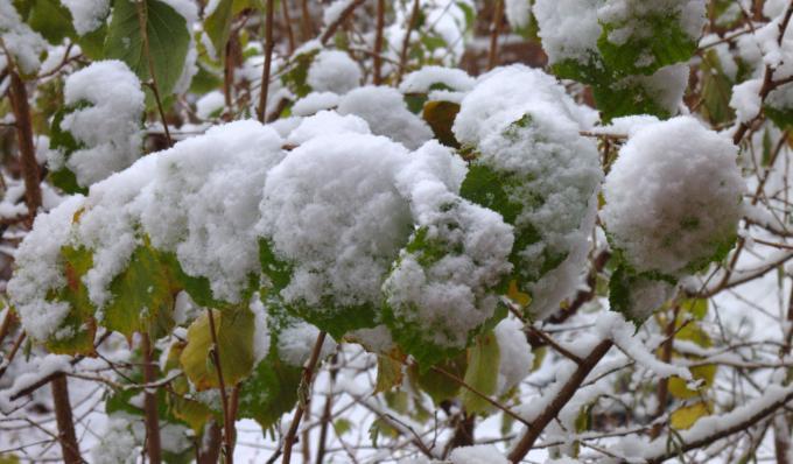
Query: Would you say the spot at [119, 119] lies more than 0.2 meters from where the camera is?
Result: yes
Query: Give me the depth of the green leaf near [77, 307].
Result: 0.438 meters
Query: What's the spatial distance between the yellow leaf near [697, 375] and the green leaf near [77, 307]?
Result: 0.504 meters
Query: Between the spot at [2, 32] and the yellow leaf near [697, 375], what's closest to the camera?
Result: the spot at [2, 32]
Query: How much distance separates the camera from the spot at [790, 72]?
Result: 0.506 meters
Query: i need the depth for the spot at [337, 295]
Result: 0.362 meters
